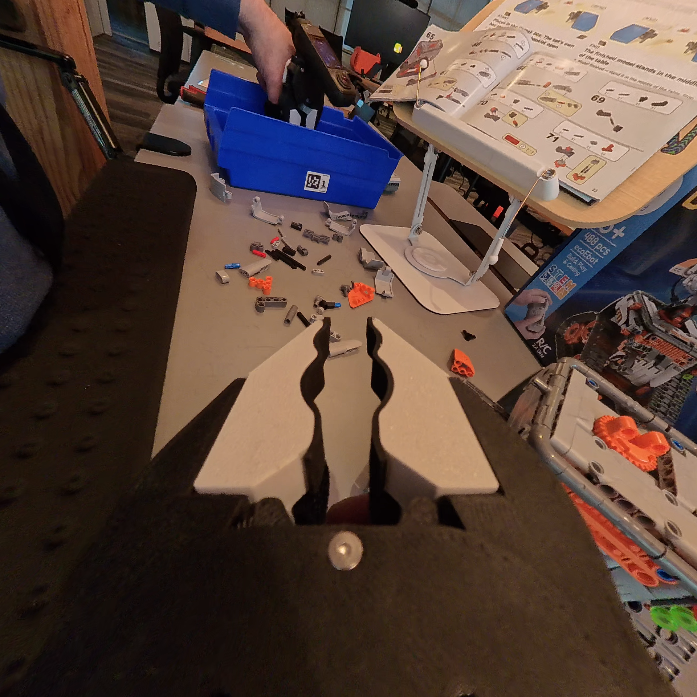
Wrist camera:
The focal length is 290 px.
The estimated depth of the spot at pixel column 27, row 507 from the camera is thirteen centimetres.
The estimated depth of the spot at pixel column 339, row 48 from the camera is three hundred sixty-three centimetres.
The estimated depth of the spot at pixel column 42, row 634 from the camera is eleven centimetres.
The estimated depth of the spot at pixel column 543, row 251 from the camera is two hundred thirty-seven centimetres.
The estimated depth of the spot at pixel column 549, row 463 from the camera is twelve centimetres.
The estimated depth of the spot at pixel column 32, row 20 from the camera is forty-four centimetres.
Looking through the camera, the spot at pixel column 546, row 43 is about thirty-four centimetres away.
